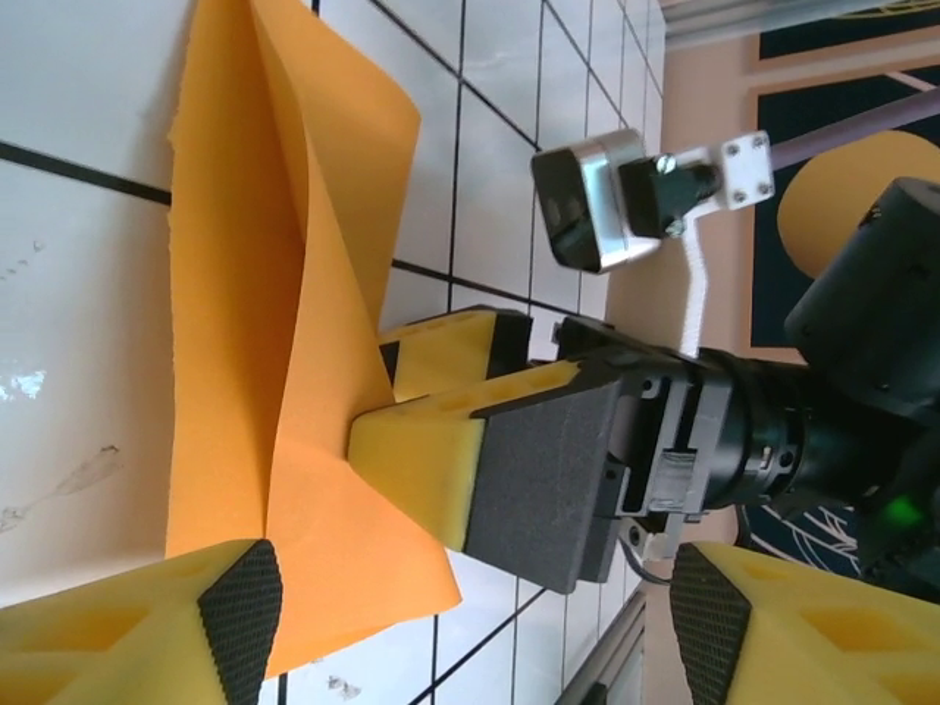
The orange sheet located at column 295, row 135 is positioned to the gripper's left.
The fingertips would draw even with the orange sheet after a forward move of 11 centimeters.
Pointing the TCP at the orange sheet means moving it in the image up.
